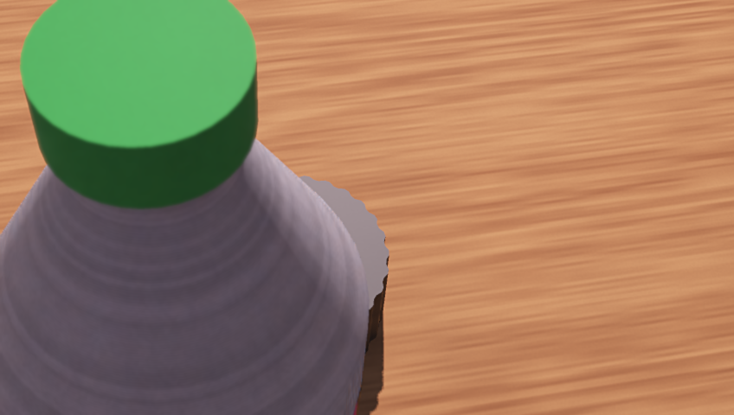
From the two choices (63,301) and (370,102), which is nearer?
(63,301)

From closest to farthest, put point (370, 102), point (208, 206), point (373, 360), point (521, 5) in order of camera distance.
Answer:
point (208, 206) → point (373, 360) → point (370, 102) → point (521, 5)

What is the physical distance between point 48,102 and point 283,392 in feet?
0.20

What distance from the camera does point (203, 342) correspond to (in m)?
0.18

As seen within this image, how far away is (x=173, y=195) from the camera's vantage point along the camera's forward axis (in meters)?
0.16

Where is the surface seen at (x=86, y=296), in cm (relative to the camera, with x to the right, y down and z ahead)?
(-4.0, 1.3, 17.2)

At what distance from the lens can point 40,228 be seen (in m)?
0.18

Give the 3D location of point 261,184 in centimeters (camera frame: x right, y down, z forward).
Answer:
(-1.5, -0.3, 17.7)

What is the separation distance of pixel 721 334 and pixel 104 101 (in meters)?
0.27

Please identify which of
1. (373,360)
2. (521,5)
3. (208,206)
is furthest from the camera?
(521,5)

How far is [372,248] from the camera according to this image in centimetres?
35.0

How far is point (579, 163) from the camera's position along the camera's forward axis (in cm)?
40.6

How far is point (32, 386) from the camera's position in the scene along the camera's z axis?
0.18 m

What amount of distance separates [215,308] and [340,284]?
0.095 feet

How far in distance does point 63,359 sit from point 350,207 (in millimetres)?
184

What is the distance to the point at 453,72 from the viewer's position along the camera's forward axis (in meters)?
0.43

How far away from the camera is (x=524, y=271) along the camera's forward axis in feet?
1.25

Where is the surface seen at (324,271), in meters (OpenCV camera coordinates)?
(-0.007, 0.010, 0.192)

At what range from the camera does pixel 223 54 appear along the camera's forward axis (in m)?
0.16

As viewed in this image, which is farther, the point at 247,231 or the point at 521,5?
the point at 521,5

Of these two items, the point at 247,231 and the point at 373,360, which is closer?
the point at 247,231

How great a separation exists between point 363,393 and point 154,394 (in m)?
0.18
